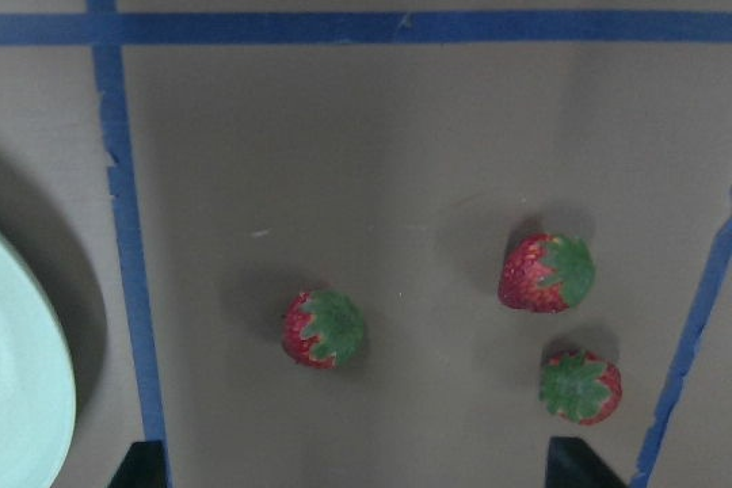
Operator: To line up sideways with the strawberry at (546, 277), should the gripper move to the left or to the right?
Robot: right
Operator: If we drive the gripper forward 10 centimeters, do the fingertips stop short of the point where they'd be even with the strawberry at (546, 277)? (Y/N)
Robot: N
Operator: What's the vertical direction in the image for the gripper to approach the strawberry at (546, 277)?
Robot: up
